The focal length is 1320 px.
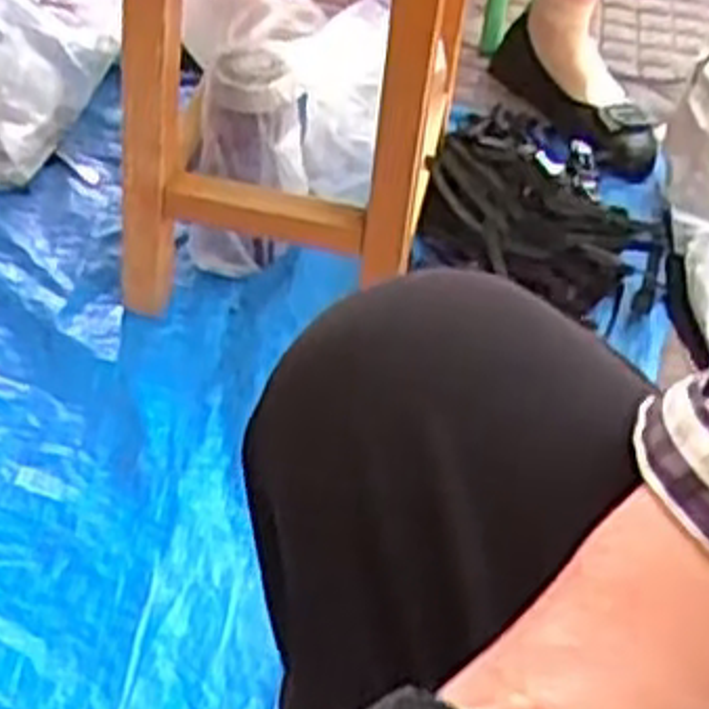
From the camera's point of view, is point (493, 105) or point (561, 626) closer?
point (561, 626)

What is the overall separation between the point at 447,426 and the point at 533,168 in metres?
0.790

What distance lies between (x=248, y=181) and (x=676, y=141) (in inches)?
16.54

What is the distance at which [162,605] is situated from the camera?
847mm

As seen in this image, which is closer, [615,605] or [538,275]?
[615,605]

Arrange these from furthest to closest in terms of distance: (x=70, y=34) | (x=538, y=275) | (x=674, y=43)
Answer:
1. (x=674, y=43)
2. (x=70, y=34)
3. (x=538, y=275)

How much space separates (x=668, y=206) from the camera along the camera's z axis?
45.66 inches

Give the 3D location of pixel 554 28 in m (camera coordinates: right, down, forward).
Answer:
(0.181, -0.296, 1.209)

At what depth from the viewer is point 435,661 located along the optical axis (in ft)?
1.366

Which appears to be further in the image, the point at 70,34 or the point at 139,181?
the point at 70,34

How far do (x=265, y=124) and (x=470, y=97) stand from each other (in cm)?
33.0

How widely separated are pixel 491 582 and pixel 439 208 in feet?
2.396

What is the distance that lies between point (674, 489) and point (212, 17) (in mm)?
744

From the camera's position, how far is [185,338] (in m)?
1.030

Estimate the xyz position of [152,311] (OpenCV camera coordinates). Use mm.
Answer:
(-162, -34, 1046)

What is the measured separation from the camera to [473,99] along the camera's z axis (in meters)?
1.261

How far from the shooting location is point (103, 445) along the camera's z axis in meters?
0.933

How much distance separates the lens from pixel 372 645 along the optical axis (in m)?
0.417

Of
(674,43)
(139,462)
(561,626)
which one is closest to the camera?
(561,626)

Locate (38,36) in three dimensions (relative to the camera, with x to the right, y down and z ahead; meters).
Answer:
(-0.287, -0.289, 1.178)

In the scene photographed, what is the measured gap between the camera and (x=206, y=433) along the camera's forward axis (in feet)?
3.143

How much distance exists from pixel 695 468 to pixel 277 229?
64.8 cm

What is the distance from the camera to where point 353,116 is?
104.8 centimetres
